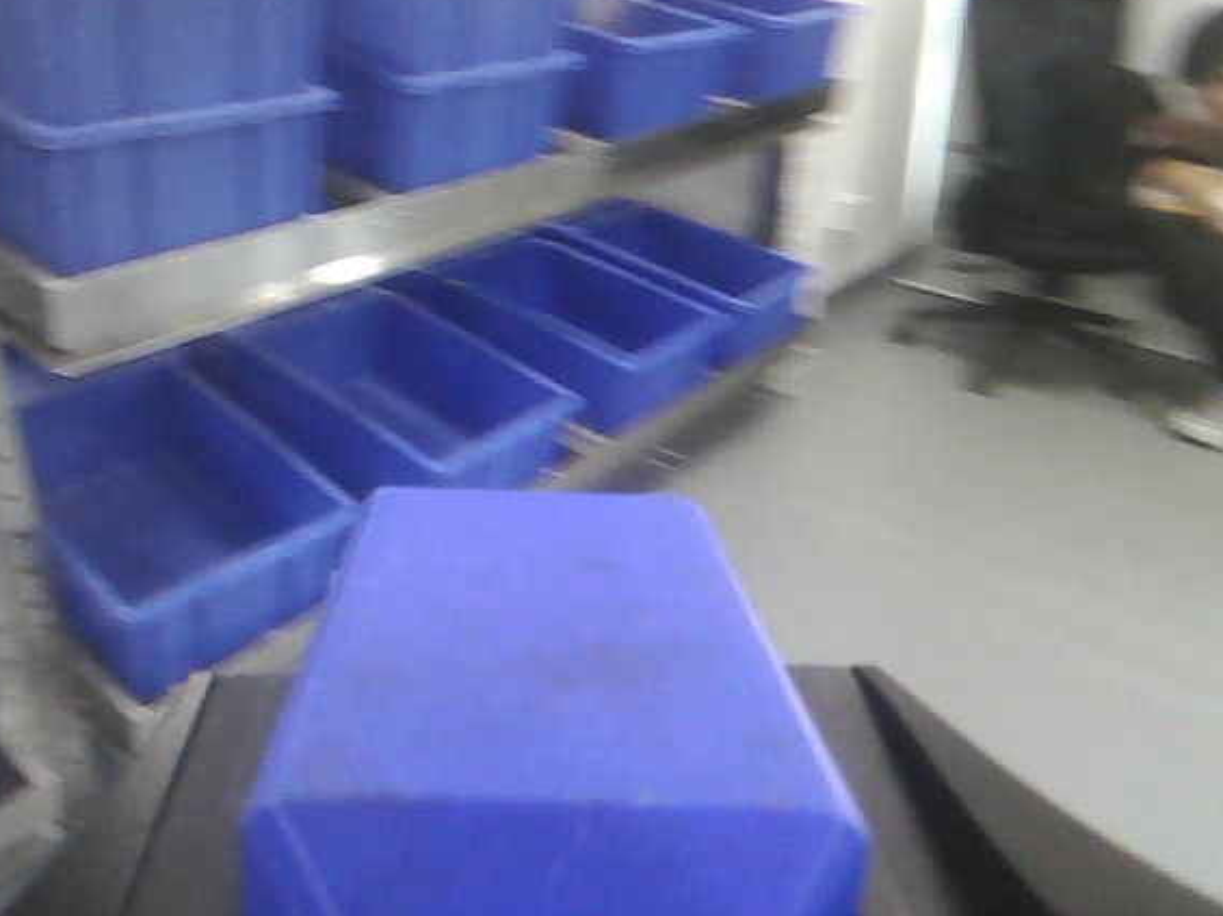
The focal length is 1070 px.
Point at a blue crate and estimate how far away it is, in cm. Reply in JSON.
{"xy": [546, 780], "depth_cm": 7.6}
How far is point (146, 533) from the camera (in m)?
1.586
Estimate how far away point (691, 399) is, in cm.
222.6
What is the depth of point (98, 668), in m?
1.360
